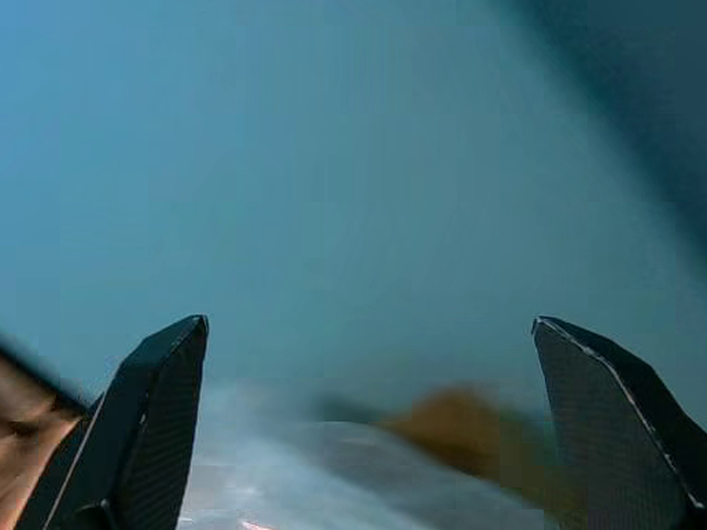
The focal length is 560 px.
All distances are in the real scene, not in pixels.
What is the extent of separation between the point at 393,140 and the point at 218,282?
16.2 cm

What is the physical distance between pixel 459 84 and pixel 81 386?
0.370 metres

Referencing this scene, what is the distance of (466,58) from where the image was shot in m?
0.351

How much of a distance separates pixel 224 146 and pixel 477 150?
0.554ft

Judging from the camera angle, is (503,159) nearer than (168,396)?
No

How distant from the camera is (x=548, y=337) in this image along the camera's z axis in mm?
112

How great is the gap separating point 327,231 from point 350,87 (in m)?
0.099

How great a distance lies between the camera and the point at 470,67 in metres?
0.354

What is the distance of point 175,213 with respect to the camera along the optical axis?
0.390 m

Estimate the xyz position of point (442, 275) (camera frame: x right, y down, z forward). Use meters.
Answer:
(0.063, 0.007, 0.403)

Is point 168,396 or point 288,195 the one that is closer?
point 168,396

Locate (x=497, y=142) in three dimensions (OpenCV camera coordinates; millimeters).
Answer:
(94, -81, 370)

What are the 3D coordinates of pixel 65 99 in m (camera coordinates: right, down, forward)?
(-0.194, -0.111, 0.363)

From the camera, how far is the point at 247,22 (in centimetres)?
34.5

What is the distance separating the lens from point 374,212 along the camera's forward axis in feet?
1.273

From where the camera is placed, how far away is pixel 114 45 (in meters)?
0.350

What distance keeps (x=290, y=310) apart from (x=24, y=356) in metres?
0.223

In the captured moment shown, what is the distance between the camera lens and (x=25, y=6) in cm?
34.3

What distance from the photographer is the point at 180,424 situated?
0.090m

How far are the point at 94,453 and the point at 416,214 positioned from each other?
0.332m

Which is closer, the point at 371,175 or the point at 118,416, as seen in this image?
the point at 118,416
